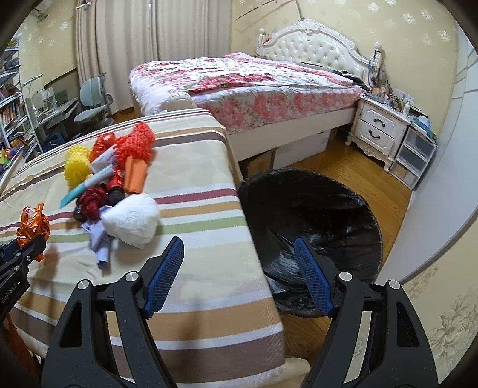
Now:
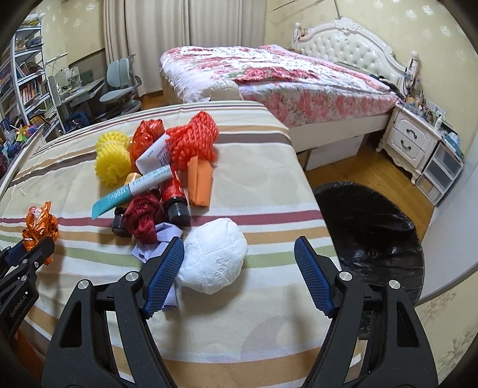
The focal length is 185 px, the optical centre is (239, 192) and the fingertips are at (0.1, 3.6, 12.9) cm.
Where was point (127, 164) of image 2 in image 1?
[87, 170]
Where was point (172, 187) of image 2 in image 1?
[114, 180]
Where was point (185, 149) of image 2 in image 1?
[124, 152]
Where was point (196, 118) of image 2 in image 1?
[135, 127]
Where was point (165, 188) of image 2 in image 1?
[109, 182]
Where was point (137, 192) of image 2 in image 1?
[90, 186]
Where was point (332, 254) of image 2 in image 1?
[241, 223]
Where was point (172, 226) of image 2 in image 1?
[110, 207]
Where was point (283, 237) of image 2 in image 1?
[194, 211]
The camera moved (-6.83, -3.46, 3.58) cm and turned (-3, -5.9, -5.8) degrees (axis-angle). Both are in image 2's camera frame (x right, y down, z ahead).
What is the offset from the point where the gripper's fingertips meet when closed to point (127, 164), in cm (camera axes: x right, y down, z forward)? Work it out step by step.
In image 1: (87, 170)
Lens distortion: too large to triangulate
Estimated depth ≈ 19.4 cm
Right of the camera ≈ -13.7 cm
Down from the camera ≈ -3.4 cm
Offset = (right, down, depth) - fingertips = (-13.7, -3.4, 19.4) - (0.1, 3.6, 12.9) = (-13.8, -7.0, 6.5) cm
Would the fingertips close on that exact spot? no
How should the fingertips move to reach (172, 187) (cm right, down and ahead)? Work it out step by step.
In image 1: (114, 180)
Lens distortion: too large to triangulate
Estimated depth ≈ 16.5 cm
Right of the camera ≈ -6.3 cm
Down from the camera ≈ -0.5 cm
Offset = (right, down, depth) - fingertips = (-6.3, -0.5, 16.5) - (0.1, 3.6, 12.9) = (-6.4, -4.1, 3.6) cm
Would the fingertips close on that exact spot? no
